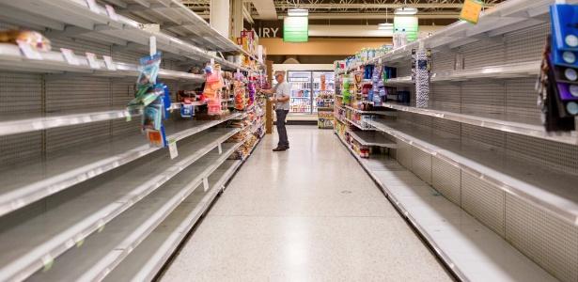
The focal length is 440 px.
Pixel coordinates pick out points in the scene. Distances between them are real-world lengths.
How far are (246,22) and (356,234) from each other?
1350cm

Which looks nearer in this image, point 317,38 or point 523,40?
point 523,40

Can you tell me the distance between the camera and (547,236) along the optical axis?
270 centimetres

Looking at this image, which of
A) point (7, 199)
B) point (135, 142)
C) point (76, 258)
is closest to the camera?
point (7, 199)

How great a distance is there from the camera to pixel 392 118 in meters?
7.16

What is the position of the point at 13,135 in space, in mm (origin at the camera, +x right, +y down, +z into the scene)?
(-1517, -28, 2404)

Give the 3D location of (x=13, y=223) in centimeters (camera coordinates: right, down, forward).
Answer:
(-139, 41, 220)

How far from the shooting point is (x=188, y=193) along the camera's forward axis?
3768 mm

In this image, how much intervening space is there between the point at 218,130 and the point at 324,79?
947 centimetres

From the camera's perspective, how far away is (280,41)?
16.2m

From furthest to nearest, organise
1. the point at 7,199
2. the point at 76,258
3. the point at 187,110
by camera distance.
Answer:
the point at 187,110 > the point at 76,258 > the point at 7,199

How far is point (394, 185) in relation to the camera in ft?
16.5

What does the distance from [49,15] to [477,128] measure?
347 cm

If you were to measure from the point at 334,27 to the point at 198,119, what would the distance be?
11.2 meters

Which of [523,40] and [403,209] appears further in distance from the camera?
[403,209]

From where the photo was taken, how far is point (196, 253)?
3.26 meters

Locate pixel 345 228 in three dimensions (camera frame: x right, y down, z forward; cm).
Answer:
(50, 79, 391)

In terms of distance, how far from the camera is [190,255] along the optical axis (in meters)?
3.22

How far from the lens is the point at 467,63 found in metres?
4.25

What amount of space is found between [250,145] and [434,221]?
559 centimetres

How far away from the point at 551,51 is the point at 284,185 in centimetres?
436

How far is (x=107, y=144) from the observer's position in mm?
3045

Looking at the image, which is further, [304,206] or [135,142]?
[304,206]
